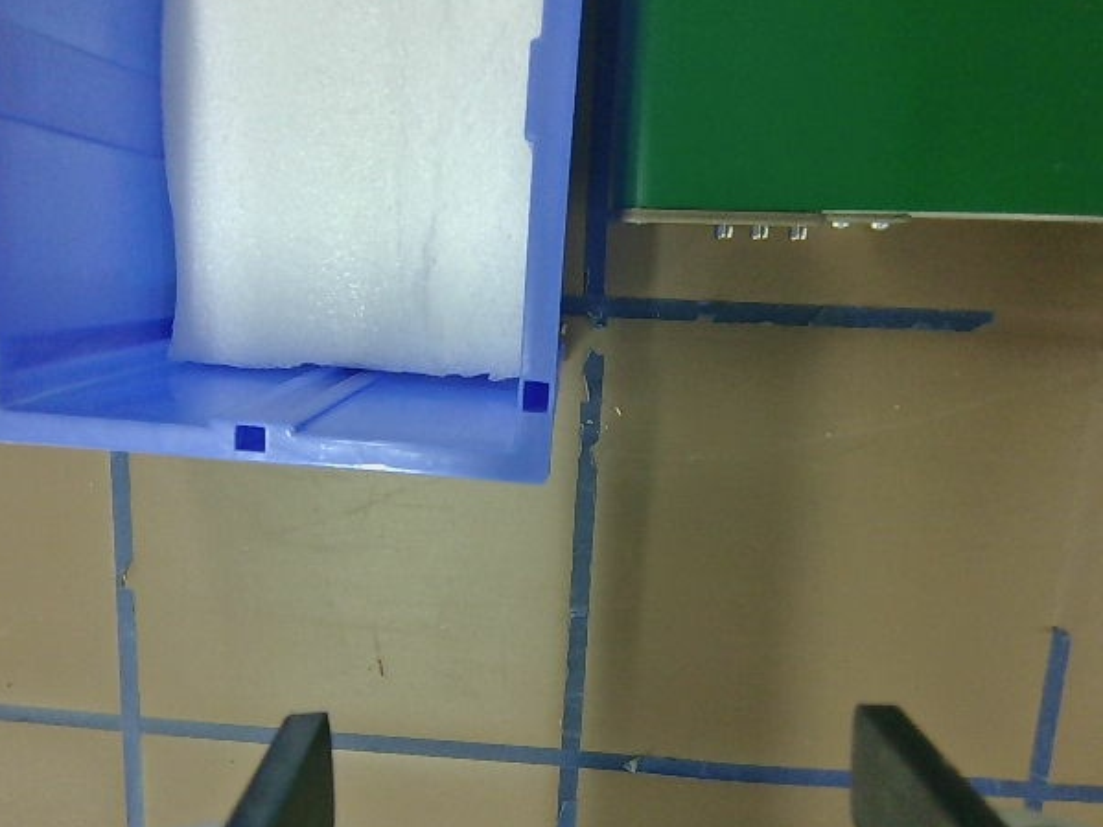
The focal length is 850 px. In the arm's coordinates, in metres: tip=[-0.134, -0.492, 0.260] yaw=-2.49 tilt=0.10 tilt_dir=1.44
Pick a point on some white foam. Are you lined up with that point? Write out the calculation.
White foam: at (348, 151)
Where the gripper would land: (583, 446)
Offset right in the picture ≈ -0.104 m
Offset up in the picture ≈ 0.137 m
Picture right, in the arm's axes = (cos(yaw), sin(yaw)) = (cos(-2.49), sin(-2.49)) = (-0.795, -0.606)
Picture up, in the arm's axes = (-sin(yaw), cos(yaw)) = (0.606, -0.795)
Move = offset right * picture right + offset up * picture up = -0.104 * (-0.795, -0.606) + 0.137 * (0.606, -0.795) = (0.166, -0.046) m
New position = tip + move = (-0.134, -0.492) + (0.166, -0.046) = (0.032, -0.538) m
Length of the move = sqrt(0.166^2 + (-0.046)^2) = 0.172 m
Lined up (within 0.02 m)? 0.172 >= 0.02, so no
